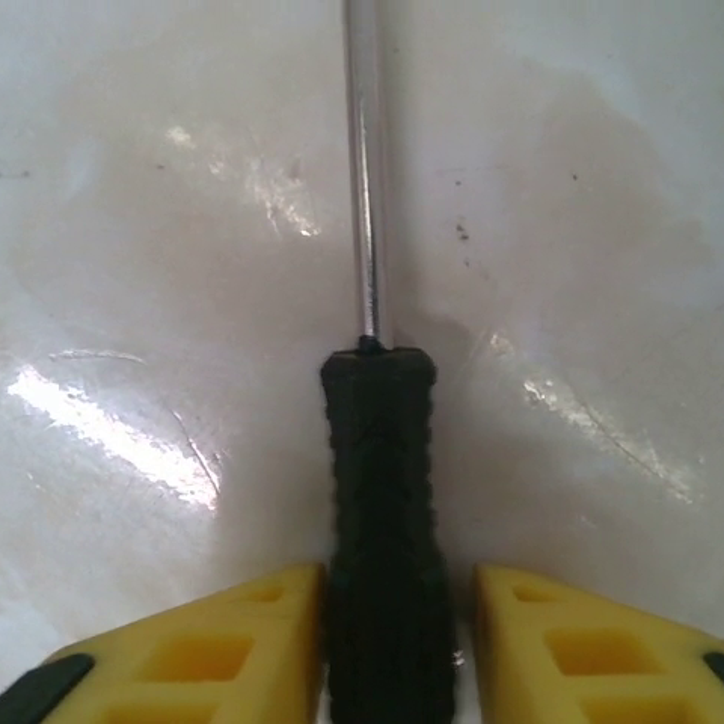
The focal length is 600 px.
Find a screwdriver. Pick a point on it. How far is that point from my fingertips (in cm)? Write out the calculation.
Where the fingertips would meet: pixel (400, 592), depth ≈ 9.3 cm
Screwdriver: pixel (388, 617), depth ≈ 7.9 cm
Ahead = object depth - fingertip depth = 7.9 - 9.3 = -1.4 cm
Right of the fingertips ≈ -0.2 cm
Down from the fingertips ≈ -0.2 cm
Distance = sqrt(ahead^2 + right^2 + down^2) = sqrt((-1.4)^2 + (-0.2)^2 + (-0.2)^2) = 1.4 cm
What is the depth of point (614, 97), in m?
0.085
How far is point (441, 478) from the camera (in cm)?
9.4
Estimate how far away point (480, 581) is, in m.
0.084
